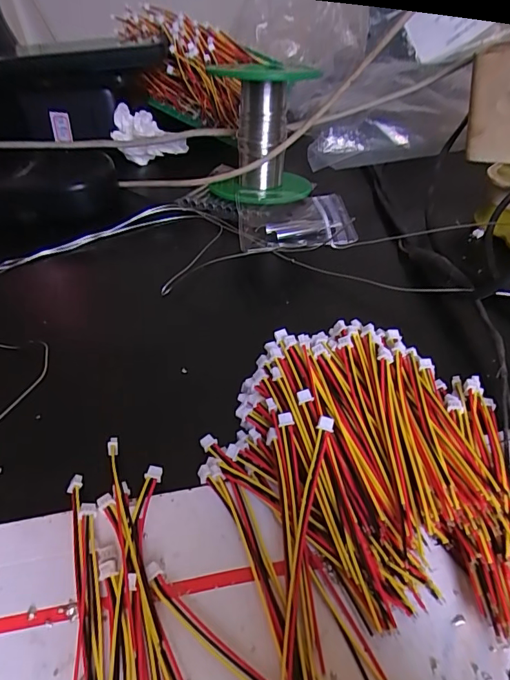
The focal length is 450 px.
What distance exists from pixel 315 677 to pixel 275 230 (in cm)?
21.5

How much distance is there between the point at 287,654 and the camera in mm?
116

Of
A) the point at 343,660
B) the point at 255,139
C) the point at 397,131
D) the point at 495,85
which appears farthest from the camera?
the point at 397,131

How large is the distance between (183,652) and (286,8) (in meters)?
0.452

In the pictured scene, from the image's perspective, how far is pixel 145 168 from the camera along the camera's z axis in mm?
353

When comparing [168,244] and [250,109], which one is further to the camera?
[168,244]

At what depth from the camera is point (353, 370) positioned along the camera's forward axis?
0.559 feet

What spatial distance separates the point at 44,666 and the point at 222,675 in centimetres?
4.7

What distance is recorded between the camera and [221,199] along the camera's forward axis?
0.949ft

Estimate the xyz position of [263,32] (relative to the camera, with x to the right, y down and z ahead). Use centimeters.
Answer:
(0.7, -26.4, 38.8)

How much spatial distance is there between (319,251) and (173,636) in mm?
198

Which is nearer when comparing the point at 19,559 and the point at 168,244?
the point at 19,559

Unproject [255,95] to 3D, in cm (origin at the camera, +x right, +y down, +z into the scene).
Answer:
(0.0, -13.7, 25.4)

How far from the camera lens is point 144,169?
35.5cm

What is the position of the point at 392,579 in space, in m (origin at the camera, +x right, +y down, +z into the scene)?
(0.039, 0.068, 0.129)

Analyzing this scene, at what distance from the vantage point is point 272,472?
0.503ft

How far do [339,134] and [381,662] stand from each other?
0.282m

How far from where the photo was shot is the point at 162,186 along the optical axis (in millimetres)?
308

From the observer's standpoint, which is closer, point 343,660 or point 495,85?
point 343,660

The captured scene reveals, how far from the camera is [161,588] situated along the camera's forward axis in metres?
0.131

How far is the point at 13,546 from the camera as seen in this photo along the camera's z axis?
0.145 metres

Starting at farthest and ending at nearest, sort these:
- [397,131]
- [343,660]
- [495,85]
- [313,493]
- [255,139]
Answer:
[397,131] → [255,139] → [495,85] → [313,493] → [343,660]

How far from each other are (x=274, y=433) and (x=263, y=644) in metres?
0.060
